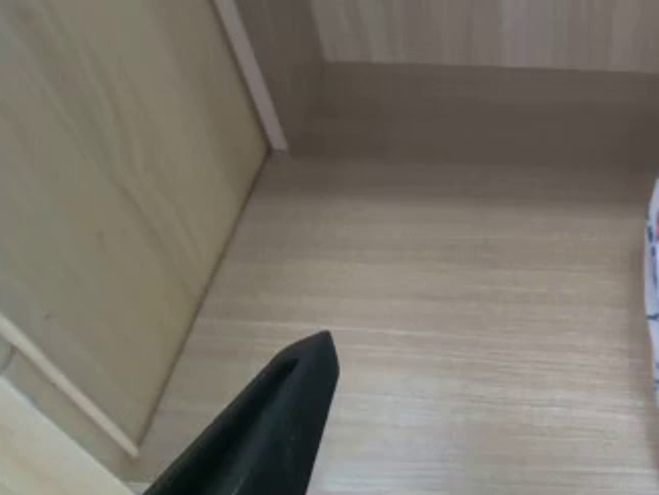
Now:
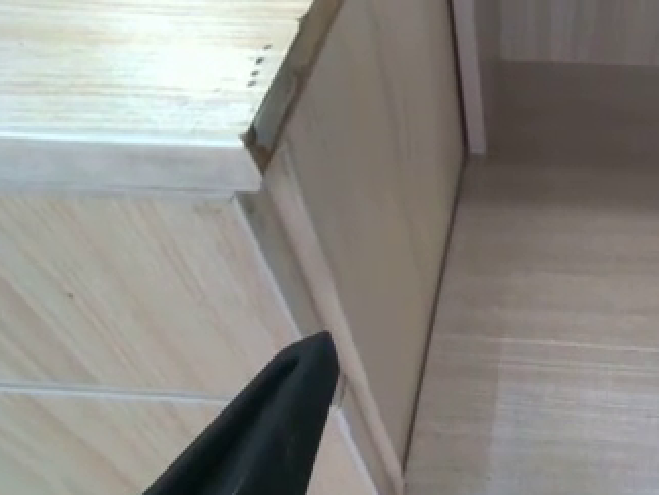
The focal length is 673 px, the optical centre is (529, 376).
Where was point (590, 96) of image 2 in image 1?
[404, 95]
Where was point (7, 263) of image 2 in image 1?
out of view
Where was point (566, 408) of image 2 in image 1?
hidden
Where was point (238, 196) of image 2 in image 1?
out of view
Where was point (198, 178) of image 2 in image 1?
out of view
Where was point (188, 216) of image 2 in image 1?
out of view
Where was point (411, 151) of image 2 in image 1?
[132, 142]
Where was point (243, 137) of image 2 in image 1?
out of view
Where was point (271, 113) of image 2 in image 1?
out of view
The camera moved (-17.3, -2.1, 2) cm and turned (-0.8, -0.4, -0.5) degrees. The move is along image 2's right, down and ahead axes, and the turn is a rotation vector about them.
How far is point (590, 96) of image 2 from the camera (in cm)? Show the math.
Same point in image 1: (404, 95)
Lens distortion: small
Corrected for the turn = (404, 95) rotated by (0.8, 0.4, 0.5) degrees = (411, 83)
Parallax in x = 411 - 590 = -179 px
Pixels from centre = 411 - 529 = -118 px
Depth = (focal length × move right - pixels from centre × move ahead) / parallax = (673 × (-17.3) - (-118) × 2) / (-179) = (-11642.9 - (-236)) / (-179) = -11406.9 / (-179) = 63.7 cm
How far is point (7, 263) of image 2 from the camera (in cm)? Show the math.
Same point in image 1: out of view, so can't triangulate
Estimated depth ≈ 23.8 cm
